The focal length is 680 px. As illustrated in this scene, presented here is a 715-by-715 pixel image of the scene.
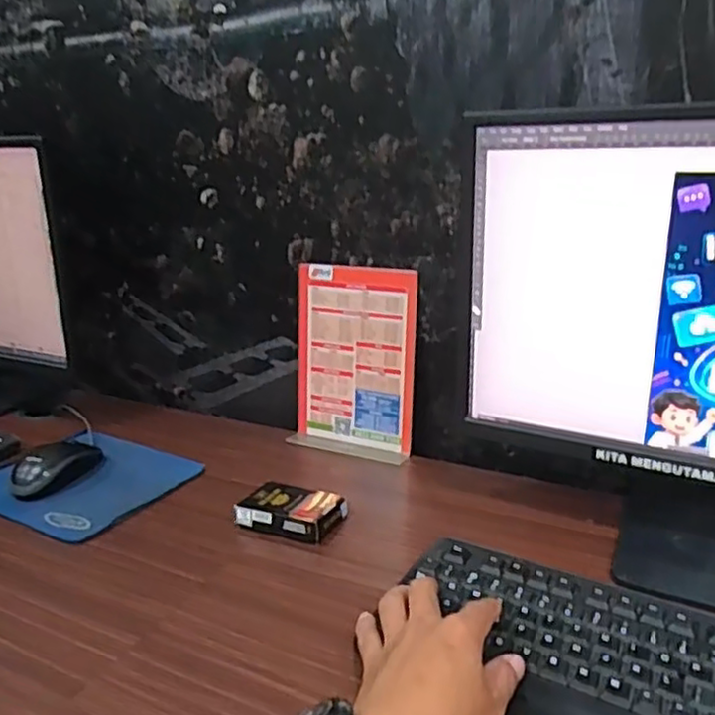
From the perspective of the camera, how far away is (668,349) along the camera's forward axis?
21.46 inches

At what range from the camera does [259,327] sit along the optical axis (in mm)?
876

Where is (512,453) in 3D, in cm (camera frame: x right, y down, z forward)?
(17.3, 10.7, 76.2)

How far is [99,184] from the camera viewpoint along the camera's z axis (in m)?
0.95

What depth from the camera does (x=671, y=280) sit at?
53.0 centimetres

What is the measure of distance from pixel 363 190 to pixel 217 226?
8.40 inches

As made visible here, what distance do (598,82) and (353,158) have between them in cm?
25.8

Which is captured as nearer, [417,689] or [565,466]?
[417,689]

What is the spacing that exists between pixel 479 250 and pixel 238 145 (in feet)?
1.18

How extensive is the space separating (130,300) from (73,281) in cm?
9.7

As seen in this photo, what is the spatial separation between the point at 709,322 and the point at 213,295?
596 mm

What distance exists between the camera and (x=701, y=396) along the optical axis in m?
0.54

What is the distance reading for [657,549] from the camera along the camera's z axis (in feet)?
1.90

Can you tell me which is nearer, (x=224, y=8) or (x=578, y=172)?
(x=578, y=172)

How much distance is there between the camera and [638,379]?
56.5cm

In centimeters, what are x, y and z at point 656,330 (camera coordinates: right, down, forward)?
(23.9, -2.1, 54.6)

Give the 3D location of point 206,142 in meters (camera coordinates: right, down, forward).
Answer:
(-0.184, -0.262, 0.833)

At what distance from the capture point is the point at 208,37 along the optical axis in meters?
0.79

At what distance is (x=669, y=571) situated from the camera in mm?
553

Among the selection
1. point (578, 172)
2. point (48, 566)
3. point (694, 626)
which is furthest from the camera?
point (48, 566)

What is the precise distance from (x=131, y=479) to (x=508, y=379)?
1.353 ft

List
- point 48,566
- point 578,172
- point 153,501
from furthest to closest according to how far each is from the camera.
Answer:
point 153,501 > point 48,566 > point 578,172

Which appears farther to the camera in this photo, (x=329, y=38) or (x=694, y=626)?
(x=329, y=38)
